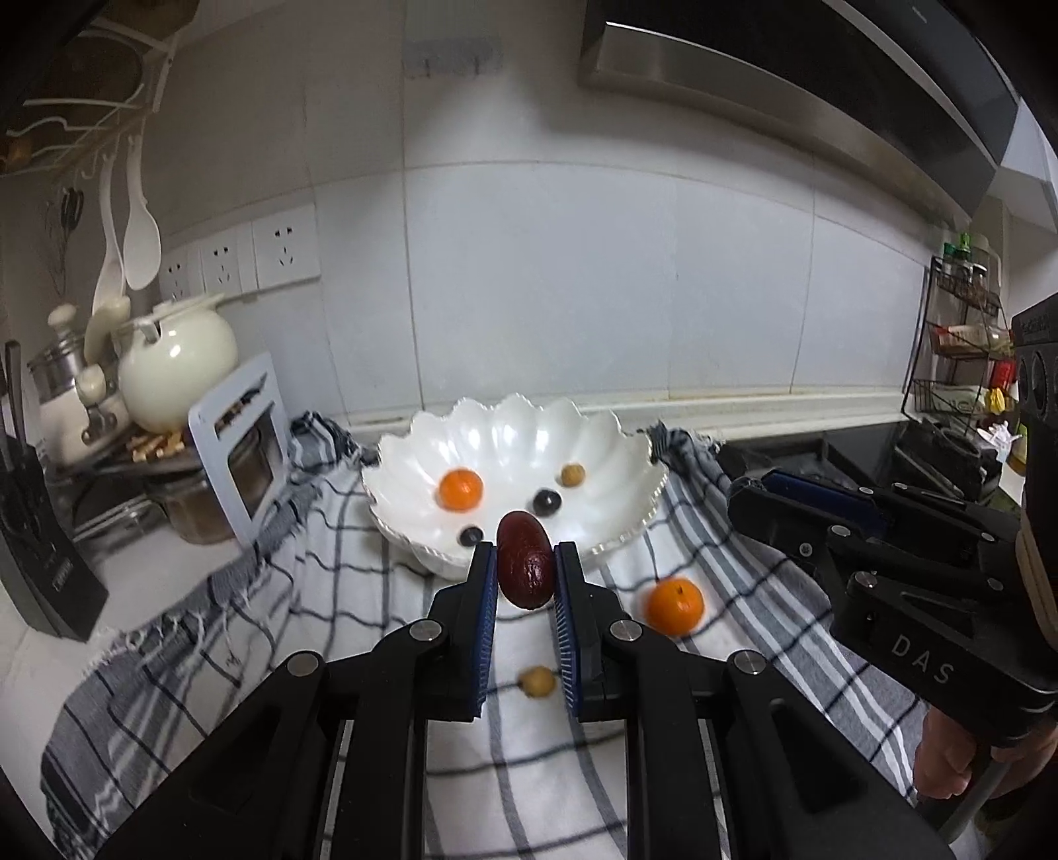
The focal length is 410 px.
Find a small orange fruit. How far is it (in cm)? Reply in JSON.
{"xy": [460, 488], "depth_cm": 39.3}
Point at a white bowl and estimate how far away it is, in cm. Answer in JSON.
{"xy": [615, 457], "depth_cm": 43.7}
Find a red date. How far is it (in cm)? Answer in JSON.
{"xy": [526, 563], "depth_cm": 11.4}
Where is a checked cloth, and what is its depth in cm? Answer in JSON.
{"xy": [318, 596], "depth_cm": 30.5}
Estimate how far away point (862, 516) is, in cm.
11.4
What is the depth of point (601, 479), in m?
0.435
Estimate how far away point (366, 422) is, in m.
0.505
